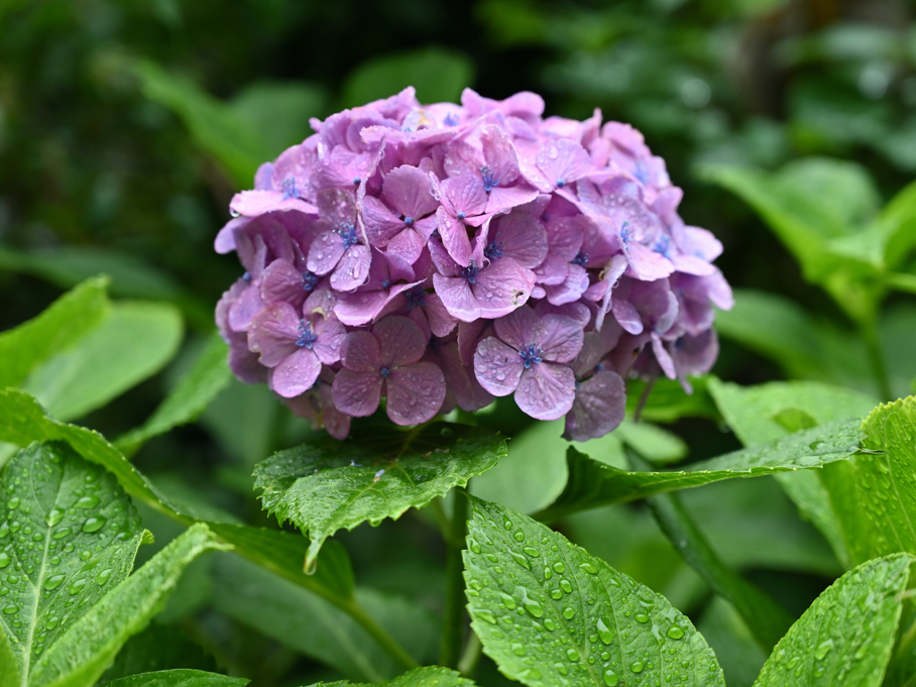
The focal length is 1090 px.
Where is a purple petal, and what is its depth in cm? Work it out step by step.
Position in the image: (596, 407)
Opposite edges: (574, 440), (617, 375)
Size in the image = √((617 − 574)² + (440 − 375)²) = 78 px
Real size ≈ 2.2 cm
Distance from the camera = focal length × real size ÷ size in the image = 1090 × 2.2 ÷ 78 = 30.7 cm
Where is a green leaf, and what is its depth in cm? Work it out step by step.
Position in the image: (727, 466)
Opposite edges: (535, 516), (861, 438)
Size in the image = √((861 − 535)² + (516 − 438)²) = 335 px
Real size ≈ 9.3 cm
Distance from the camera = focal length × real size ÷ size in the image = 1090 × 9.3 ÷ 335 = 30.3 cm
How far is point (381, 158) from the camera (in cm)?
29.7
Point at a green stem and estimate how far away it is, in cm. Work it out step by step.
Position in the image: (454, 584)
Opposite edges: (449, 667), (460, 490)
Size in the image = √((460 − 449)² + (667 − 490)²) = 177 px
Real size ≈ 5.6 cm
Distance from the camera = focal length × real size ÷ size in the image = 1090 × 5.6 ÷ 177 = 34.5 cm
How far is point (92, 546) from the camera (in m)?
0.292
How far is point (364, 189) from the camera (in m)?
0.294
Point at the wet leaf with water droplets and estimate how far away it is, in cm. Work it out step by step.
Position in the image: (354, 468)
Opposite edges: (263, 501), (505, 445)
Size in the image = √((505 − 263)² + (501 − 445)²) = 248 px
Real size ≈ 6.6 cm
Distance from the camera = focal length × real size ÷ size in the image = 1090 × 6.6 ÷ 248 = 29.0 cm
